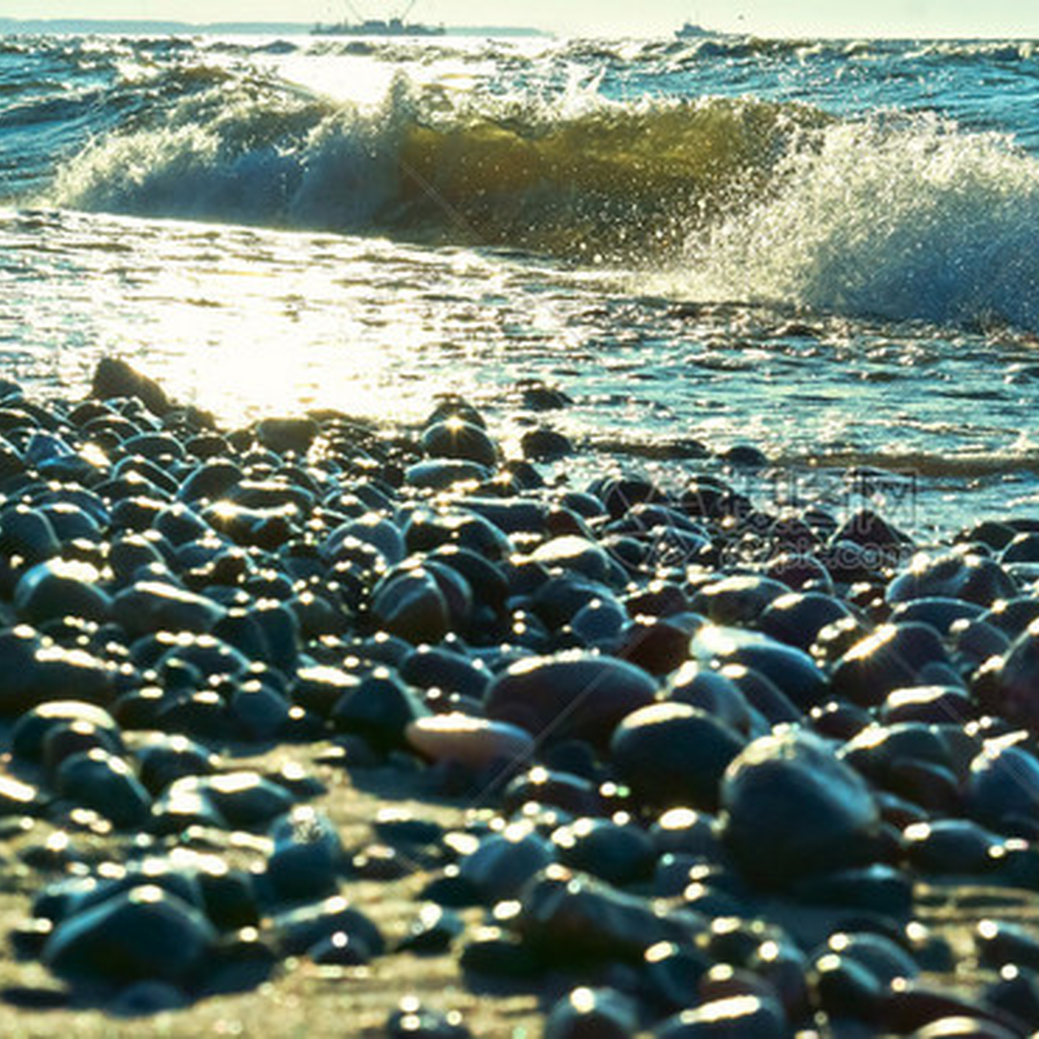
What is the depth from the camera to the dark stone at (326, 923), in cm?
190.7
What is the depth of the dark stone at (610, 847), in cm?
216.2
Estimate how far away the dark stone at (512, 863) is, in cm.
208.6
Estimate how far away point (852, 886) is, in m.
2.166
